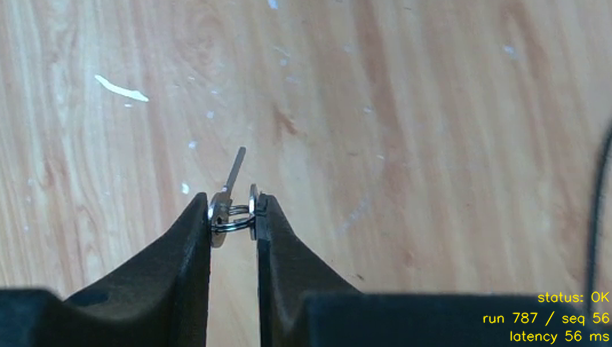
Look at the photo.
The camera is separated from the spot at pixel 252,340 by 29.7 cm.
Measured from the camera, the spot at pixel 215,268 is 29.4 cm away.
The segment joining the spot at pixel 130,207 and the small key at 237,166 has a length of 6.8 cm.
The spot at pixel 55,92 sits 28.2 cm from the camera.
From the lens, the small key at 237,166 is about 29.4 cm away.
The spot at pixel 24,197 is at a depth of 28.0 cm.
